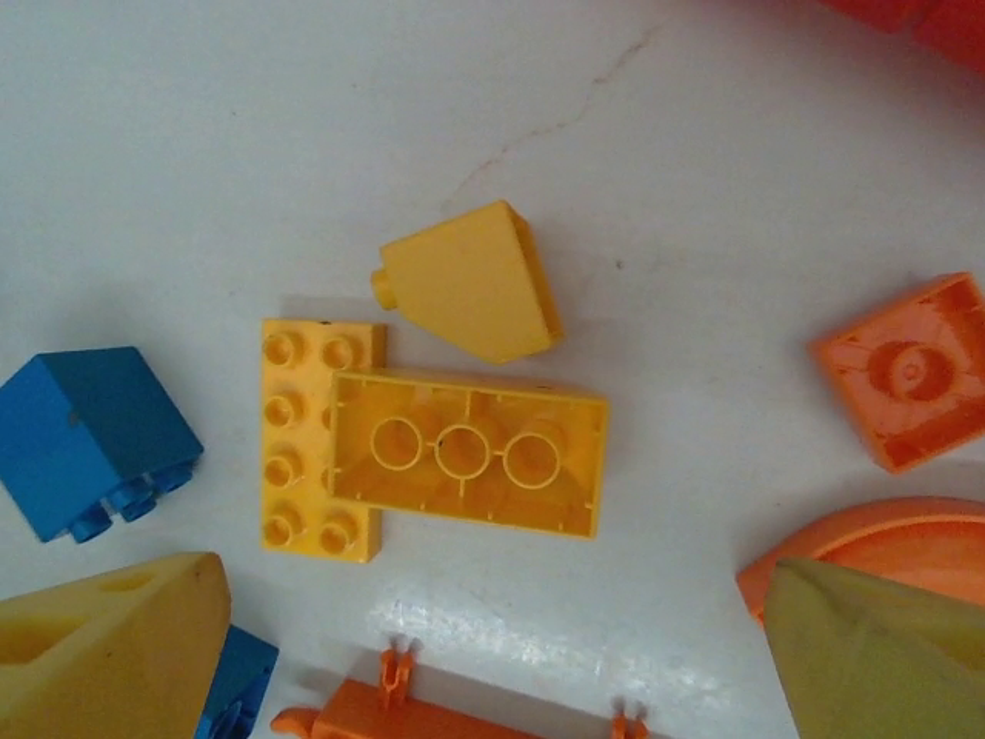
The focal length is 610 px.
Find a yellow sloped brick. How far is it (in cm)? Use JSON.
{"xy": [467, 280], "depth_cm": 12.4}
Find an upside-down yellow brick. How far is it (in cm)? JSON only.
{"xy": [470, 454], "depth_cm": 14.0}
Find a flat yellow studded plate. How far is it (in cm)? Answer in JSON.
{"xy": [308, 462], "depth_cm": 15.9}
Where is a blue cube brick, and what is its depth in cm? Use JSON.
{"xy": [93, 439], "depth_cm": 14.7}
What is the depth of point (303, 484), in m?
0.160
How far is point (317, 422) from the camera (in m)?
0.157
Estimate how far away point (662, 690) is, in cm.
15.6
